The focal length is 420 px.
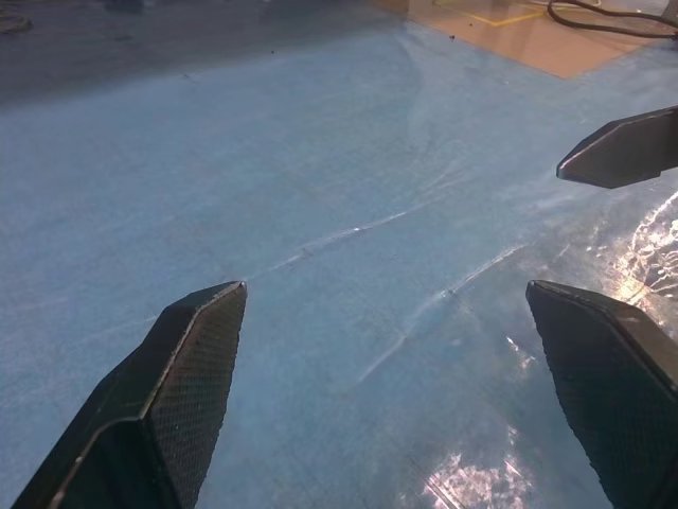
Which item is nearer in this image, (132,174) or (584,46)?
(132,174)

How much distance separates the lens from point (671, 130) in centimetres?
16.6

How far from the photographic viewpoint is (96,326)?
0.172 m

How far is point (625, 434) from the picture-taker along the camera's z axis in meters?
0.067

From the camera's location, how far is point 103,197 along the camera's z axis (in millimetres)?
234

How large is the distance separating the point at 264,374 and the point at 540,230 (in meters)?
0.181

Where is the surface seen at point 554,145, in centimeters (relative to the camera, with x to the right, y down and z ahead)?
(17.2, -9.2, 33.1)

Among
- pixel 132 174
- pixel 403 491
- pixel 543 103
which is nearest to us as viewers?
pixel 403 491

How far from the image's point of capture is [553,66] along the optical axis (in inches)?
18.73

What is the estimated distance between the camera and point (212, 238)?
0.216m

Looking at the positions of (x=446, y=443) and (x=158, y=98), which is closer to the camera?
(x=446, y=443)

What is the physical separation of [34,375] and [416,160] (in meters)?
0.245

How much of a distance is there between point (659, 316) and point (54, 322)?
28.4 cm

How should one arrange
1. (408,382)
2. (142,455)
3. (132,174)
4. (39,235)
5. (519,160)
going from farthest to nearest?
(519,160)
(132,174)
(39,235)
(408,382)
(142,455)

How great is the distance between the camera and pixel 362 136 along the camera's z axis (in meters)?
0.312

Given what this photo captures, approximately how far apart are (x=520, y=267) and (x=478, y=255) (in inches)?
0.90

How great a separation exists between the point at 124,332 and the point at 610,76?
55.1 cm

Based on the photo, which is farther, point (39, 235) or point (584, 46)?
point (584, 46)

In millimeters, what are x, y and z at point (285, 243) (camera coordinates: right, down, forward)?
(-29, -8, 217)

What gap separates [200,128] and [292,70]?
5.77 inches

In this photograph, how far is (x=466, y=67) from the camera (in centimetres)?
44.9

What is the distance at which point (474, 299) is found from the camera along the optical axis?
200 mm

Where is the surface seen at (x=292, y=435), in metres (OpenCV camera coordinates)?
(-0.017, 0.063, 0.147)
